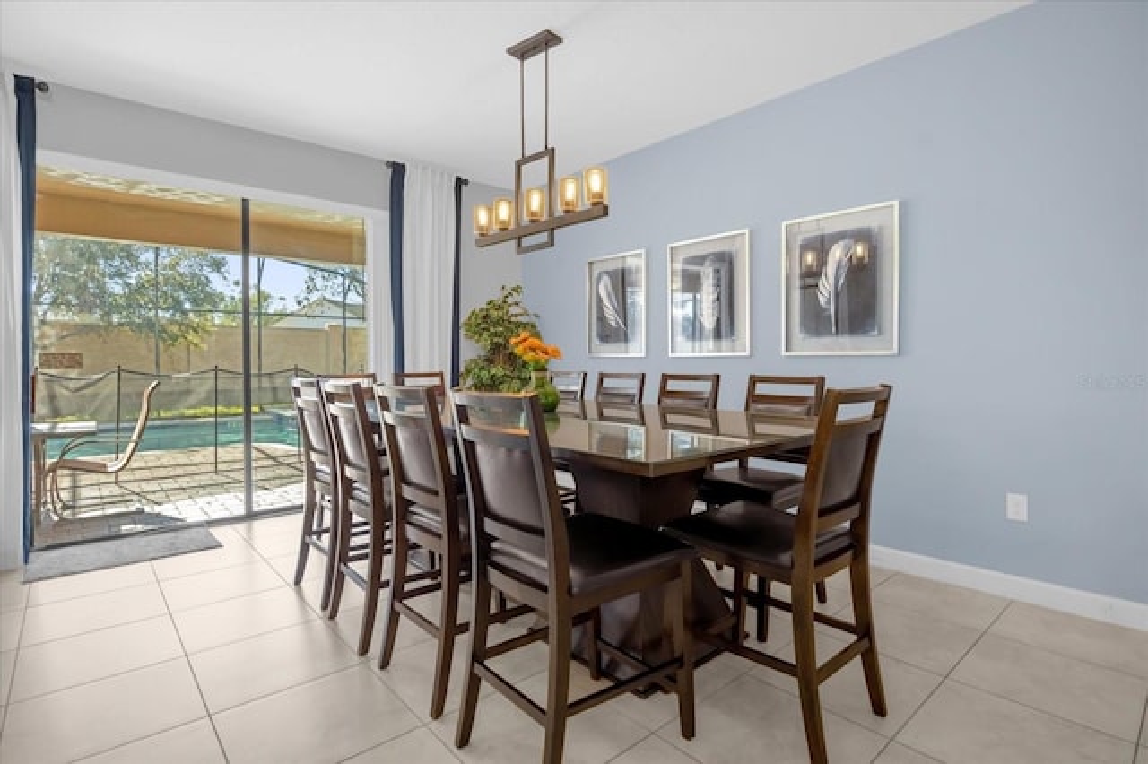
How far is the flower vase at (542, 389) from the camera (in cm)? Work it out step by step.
Opposite edges: (533, 370), (552, 413)
Actual size ≈ 21.1 cm
Size in the image = √((552 − 533)² + (413 − 370)²) = 47 px
Focal length ≈ 590 px
Depth = focal length × actual size / size in the image = 590 × 21.1 / 47 = 264.9 cm
